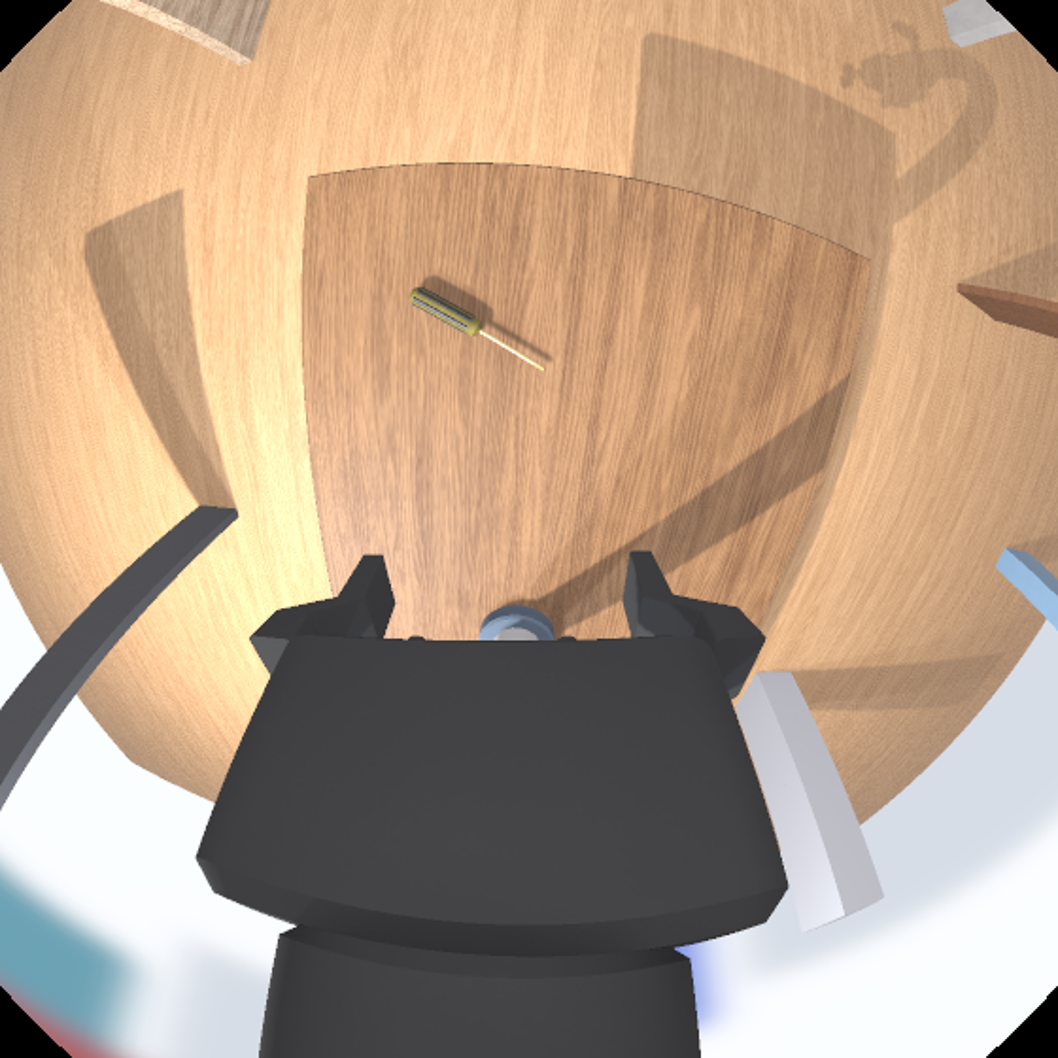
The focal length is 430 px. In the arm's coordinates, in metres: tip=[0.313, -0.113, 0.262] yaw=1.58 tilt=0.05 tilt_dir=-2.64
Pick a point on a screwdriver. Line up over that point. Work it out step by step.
Screwdriver: at (458, 318)
Going straight down, the gripper lands at: (528, 401)
Error right in the image: about -0.056 m
Error up in the image: about 0.079 m
Image right, in the arm's axes = (cos(yaw), sin(yaw)) = (cos(1.58), sin(1.58)) = (-0.009, 1.000)
Image up, in the arm's axes = (-sin(yaw), cos(yaw)) = (-1.000, -0.009)
Move = error right * image right + error up * image up = -0.056 * (-0.009, 1.000) + 0.079 * (-1.000, -0.009) = (-0.078, -0.057) m
New position = tip + move = (0.313, -0.113) + (-0.078, -0.057) = (0.235, -0.170) m
Distance to move = sqrt((-0.078)^2 + (-0.057)^2) = 0.097 m
Lined up already (within 0.02 m)? 0.097 >= 0.02, so no
